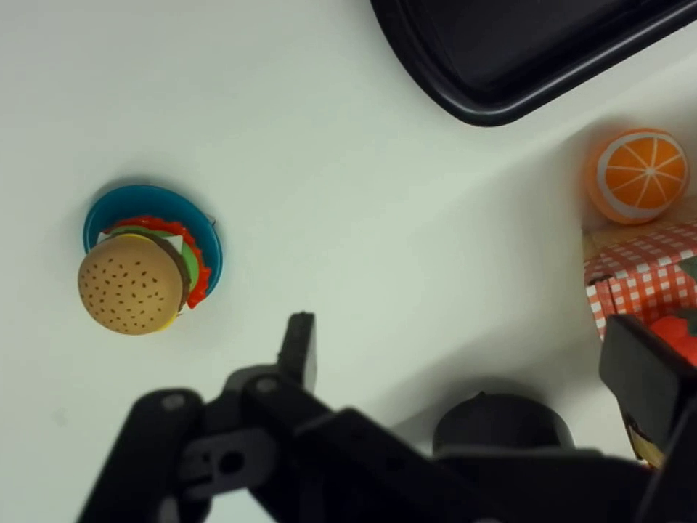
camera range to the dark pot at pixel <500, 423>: 38.2cm
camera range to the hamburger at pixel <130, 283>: 32.8cm
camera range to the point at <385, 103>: 33.9cm
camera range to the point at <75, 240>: 39.1cm
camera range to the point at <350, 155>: 35.4cm
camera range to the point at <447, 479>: 7.8cm
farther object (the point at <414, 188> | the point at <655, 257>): The point at <414, 188>
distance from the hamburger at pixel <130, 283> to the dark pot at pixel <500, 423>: 27.0cm
